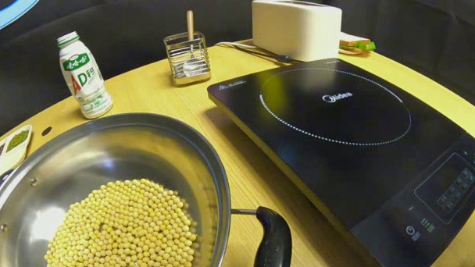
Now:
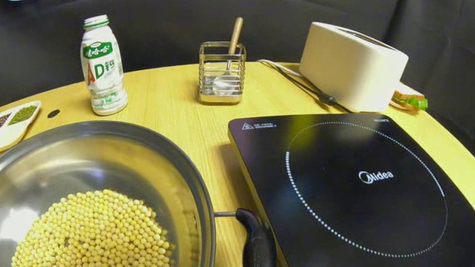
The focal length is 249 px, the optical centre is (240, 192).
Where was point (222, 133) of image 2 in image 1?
[203, 101]
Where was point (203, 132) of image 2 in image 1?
[187, 106]
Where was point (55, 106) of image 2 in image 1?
[45, 125]
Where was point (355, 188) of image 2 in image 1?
[324, 108]
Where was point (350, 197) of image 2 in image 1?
[321, 114]
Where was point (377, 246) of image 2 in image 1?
[356, 141]
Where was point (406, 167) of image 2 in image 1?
[362, 88]
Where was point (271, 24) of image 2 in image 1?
[218, 11]
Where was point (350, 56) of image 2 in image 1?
[292, 20]
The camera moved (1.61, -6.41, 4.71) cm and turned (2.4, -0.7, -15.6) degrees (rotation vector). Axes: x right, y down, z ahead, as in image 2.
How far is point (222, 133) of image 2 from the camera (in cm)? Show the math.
In image 1: (203, 101)
Lens distortion: too large to triangulate
Depth: about 34.8 cm
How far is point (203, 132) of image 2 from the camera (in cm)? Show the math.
In image 1: (187, 106)
Lens distortion: too large to triangulate
Depth: about 35.3 cm
